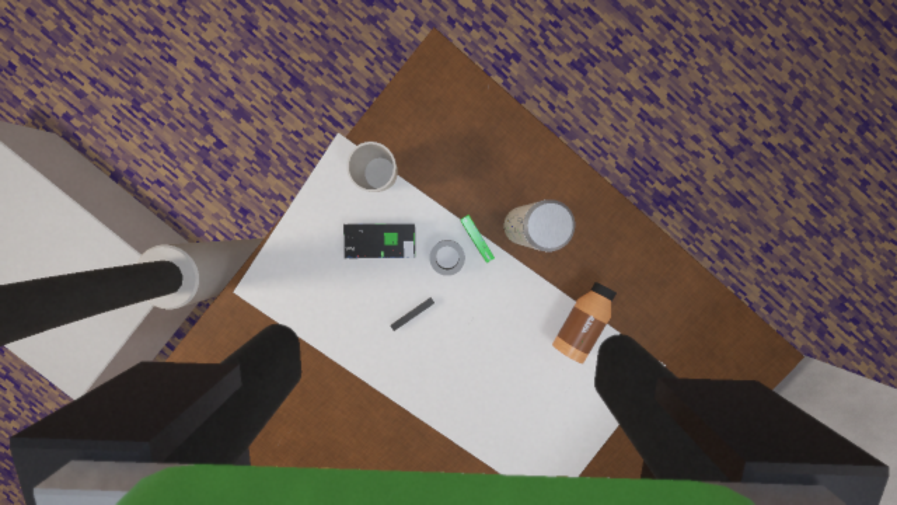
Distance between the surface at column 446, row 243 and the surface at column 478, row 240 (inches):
2
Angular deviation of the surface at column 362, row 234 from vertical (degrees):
90
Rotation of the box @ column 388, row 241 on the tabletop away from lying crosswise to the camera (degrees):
0
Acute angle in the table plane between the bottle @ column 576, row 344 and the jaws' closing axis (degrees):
63
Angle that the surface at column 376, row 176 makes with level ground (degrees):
1
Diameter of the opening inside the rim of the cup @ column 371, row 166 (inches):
2
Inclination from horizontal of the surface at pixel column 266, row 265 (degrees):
0
